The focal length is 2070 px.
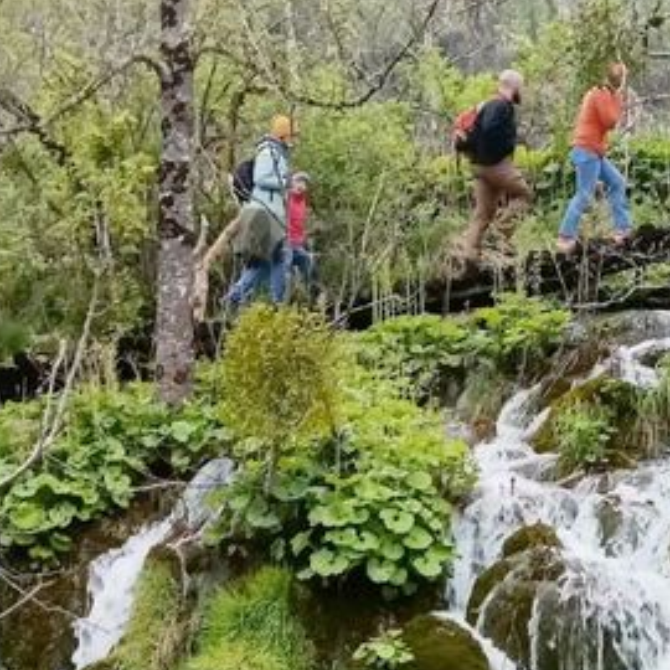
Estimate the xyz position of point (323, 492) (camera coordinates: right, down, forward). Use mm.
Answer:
(-73, 1028, 13455)

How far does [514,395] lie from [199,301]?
2977 mm

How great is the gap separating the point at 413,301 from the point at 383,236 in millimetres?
1478

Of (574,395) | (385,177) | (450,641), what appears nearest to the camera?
(450,641)

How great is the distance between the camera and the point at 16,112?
16.4 m

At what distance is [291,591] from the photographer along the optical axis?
43.3 ft

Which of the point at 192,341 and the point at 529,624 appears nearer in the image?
the point at 529,624

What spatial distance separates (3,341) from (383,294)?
351cm

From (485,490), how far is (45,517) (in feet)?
9.85

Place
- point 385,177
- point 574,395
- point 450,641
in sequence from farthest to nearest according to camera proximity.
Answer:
point 385,177
point 574,395
point 450,641

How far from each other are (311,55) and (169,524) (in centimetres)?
656

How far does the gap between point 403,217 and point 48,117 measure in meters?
4.89

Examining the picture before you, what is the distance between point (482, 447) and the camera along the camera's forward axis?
1524 centimetres

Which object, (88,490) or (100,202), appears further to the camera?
(100,202)

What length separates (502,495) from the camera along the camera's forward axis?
14.0 meters

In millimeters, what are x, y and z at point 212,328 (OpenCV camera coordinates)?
(-1022, -49, 17259)

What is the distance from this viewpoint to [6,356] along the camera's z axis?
18.8 metres

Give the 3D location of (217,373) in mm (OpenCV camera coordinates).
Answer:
(-862, 283, 15146)

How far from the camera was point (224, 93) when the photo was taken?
18537 millimetres

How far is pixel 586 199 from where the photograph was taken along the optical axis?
665 inches

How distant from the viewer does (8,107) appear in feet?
53.3

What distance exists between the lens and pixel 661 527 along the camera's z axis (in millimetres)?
13543

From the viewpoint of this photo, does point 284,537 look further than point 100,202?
No
